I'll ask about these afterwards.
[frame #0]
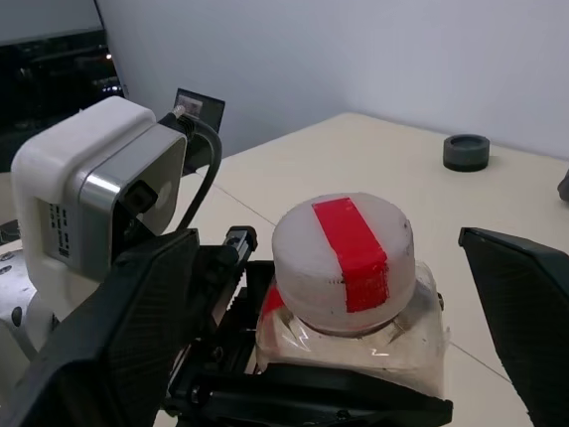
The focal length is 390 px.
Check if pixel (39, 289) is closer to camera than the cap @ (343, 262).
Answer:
no
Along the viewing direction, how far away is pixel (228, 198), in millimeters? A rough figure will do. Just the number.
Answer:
616
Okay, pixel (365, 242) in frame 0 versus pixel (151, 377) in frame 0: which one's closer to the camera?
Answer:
pixel (151, 377) in frame 0
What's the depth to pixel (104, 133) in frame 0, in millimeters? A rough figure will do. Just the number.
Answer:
118
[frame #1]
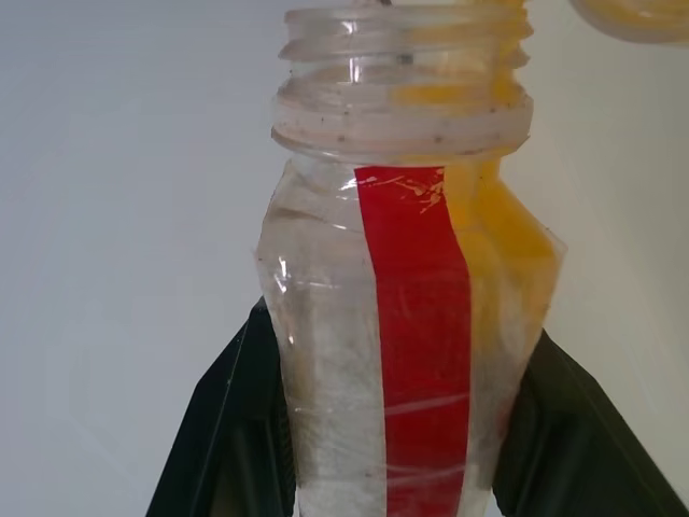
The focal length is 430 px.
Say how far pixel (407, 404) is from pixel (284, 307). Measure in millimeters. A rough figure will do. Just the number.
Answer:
23
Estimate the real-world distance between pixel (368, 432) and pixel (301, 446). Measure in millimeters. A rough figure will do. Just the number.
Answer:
13
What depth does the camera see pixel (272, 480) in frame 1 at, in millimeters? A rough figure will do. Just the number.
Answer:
68
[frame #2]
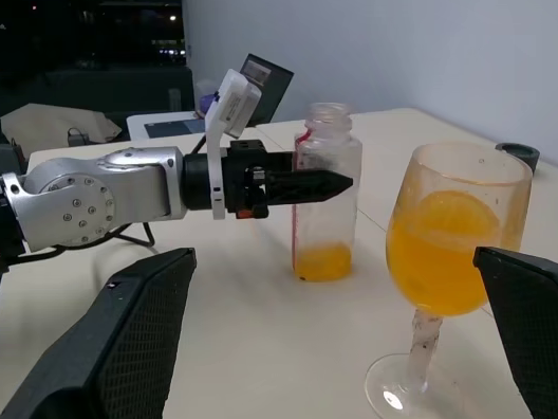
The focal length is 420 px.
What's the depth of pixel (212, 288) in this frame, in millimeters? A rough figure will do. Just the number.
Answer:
395
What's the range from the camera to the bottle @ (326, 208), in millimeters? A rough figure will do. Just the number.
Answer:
365
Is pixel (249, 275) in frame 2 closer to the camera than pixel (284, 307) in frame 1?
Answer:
no
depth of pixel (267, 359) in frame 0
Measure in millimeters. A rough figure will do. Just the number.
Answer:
122
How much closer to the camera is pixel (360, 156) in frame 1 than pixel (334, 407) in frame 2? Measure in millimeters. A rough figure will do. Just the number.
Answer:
220
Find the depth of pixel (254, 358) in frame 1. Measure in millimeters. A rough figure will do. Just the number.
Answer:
68
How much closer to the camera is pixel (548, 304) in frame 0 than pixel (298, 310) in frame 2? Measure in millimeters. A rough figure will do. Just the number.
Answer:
304
